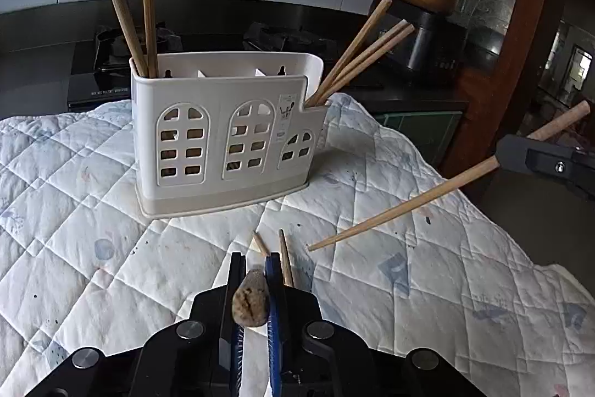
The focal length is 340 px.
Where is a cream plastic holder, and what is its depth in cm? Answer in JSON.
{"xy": [226, 132], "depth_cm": 29.4}
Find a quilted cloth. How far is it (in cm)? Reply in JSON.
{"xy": [31, 257], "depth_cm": 25.3}
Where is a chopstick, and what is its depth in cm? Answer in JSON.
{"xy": [379, 11], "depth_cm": 22.8}
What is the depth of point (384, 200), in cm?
40.1
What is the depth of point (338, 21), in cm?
117.1
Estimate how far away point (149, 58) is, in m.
0.232
